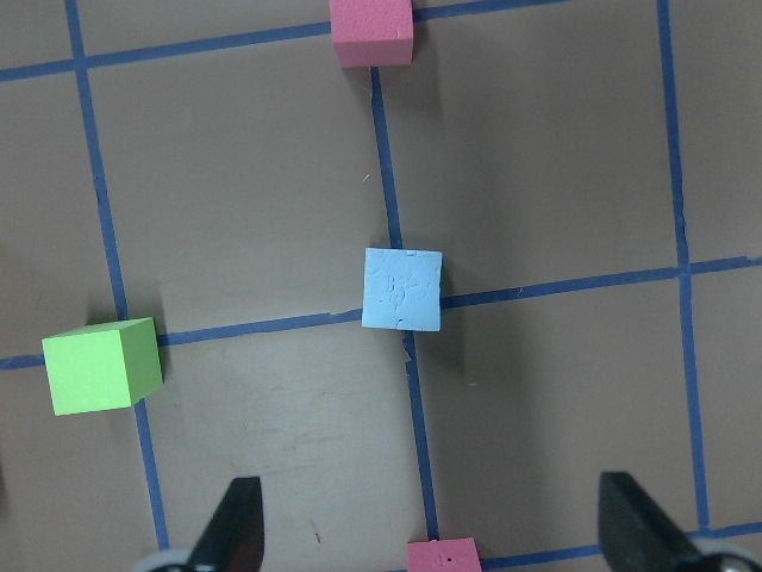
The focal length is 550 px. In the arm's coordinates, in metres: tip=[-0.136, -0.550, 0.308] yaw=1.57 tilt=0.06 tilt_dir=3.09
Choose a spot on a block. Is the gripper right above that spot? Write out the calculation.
Block: at (101, 366)
Where the gripper would land: (400, 337)
Error right in the image: about -0.228 m
Error up in the image: about -0.009 m
Image right, in the arm's axes = (cos(yaw), sin(yaw)) = (cos(1.57), sin(1.57)) = (0.001, 1.000)
Image up, in the arm's axes = (-sin(yaw), cos(yaw)) = (-1.000, 0.001)
Move = error right * image right + error up * image up = -0.228 * (0.001, 1.000) + (-0.009) * (-1.000, 0.001) = (0.009, -0.228) m
Goal = tip + move = (-0.136, -0.550) + (0.009, -0.228) = (-0.127, -0.778) m
Distance to move = sqrt(0.009^2 + (-0.228)^2) = 0.228 m
Lined up (within 0.02 m)? 0.228 >= 0.02, so no
